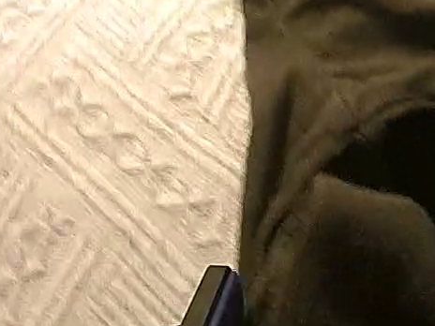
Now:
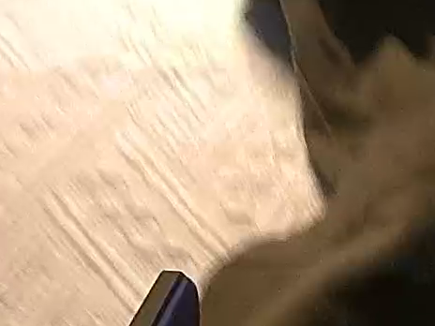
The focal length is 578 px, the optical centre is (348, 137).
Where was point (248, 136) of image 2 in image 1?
[187, 23]
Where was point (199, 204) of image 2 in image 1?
[143, 90]
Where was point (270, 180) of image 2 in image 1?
[209, 58]
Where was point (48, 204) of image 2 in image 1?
[5, 114]
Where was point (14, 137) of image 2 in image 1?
out of view
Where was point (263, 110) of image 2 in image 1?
out of view
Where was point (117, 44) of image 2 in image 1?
out of view
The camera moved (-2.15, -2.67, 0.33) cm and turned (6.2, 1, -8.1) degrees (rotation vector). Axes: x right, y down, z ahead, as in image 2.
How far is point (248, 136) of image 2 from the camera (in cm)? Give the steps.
Match in image 1: (187, 23)
Lens distortion: too large to triangulate
Depth by eye: about 19.6 cm
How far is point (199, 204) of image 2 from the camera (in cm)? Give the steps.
Match in image 1: (143, 90)
Lens distortion: too large to triangulate
Depth by eye: about 17.4 cm
